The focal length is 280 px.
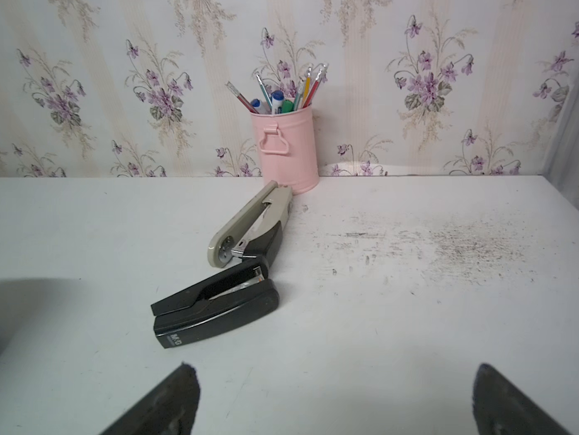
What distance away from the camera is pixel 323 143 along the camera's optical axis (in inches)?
19.35

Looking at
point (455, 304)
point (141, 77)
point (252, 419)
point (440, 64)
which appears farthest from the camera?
point (141, 77)

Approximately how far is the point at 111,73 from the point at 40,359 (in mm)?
447

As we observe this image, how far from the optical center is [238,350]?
23.7 centimetres

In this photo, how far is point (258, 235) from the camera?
31.6 cm

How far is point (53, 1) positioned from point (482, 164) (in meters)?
0.74

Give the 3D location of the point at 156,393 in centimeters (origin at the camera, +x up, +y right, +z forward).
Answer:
(-4.6, -3.7, 8.4)

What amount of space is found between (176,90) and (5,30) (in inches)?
11.24

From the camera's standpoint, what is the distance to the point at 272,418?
189mm

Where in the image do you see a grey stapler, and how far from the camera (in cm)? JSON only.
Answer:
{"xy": [248, 222], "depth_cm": 33.9}

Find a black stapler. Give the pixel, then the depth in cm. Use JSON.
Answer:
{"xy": [216, 309], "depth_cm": 24.2}

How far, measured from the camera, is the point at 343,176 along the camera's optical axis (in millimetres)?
461

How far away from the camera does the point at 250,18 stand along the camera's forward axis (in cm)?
43.2

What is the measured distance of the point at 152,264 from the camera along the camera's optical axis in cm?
34.5

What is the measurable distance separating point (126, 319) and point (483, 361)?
312mm

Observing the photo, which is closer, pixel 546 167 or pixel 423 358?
pixel 423 358

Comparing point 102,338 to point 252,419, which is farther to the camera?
point 102,338

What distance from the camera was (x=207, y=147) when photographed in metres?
0.56

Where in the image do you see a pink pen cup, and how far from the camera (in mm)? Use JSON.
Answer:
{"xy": [285, 150], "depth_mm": 415}

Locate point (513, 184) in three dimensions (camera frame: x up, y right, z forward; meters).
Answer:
(0.045, 0.333, 0.374)
